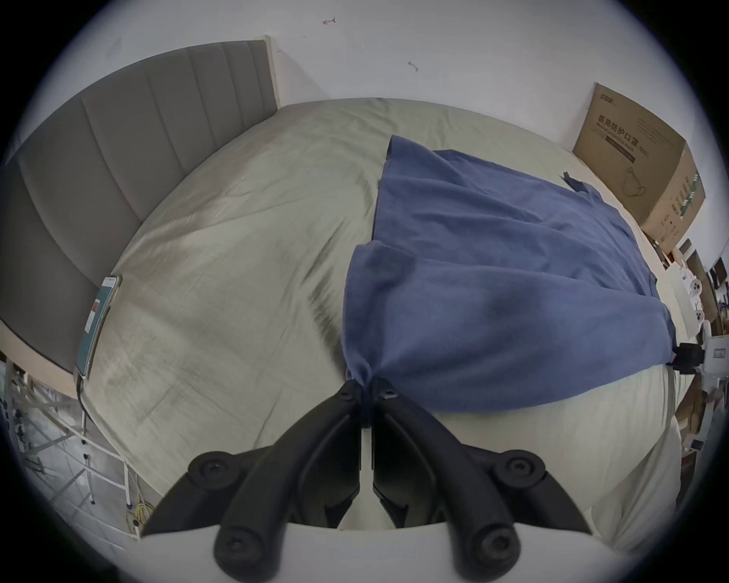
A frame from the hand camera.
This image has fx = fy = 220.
> Depth reading at pixel (515,189)? I need it in meters. Roughly is fine. Leave out the unit.
0.26
> Could you estimate how much farther pixel (332,111) is from the camera than pixel (186,216)? I need it in meters. Roughly is fine. Leave out the unit.
0.26
> Taking 0.4m as the threshold, is pixel (363,279) beyond it from the camera? True or false?
False.
> What's the 3D distance pixel (186,216) to pixel (363,279)? I need it in meters. Roughly is fine. Leave out the unit.
0.30
> What distance is pixel (201,422) from the camera at? I need it in meters. Roughly is fine. Leave out the unit.
0.11
> Of pixel (384,154) and pixel (495,337), which is a longer way from the camera?
pixel (384,154)
